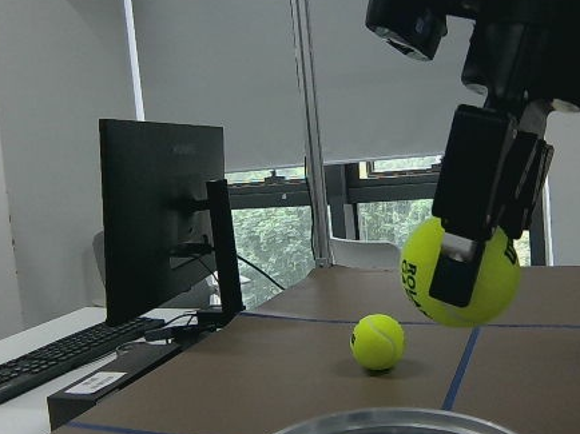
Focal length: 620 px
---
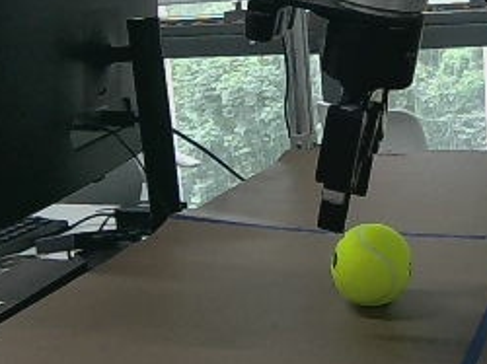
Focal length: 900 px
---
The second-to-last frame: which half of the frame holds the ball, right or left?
Right.
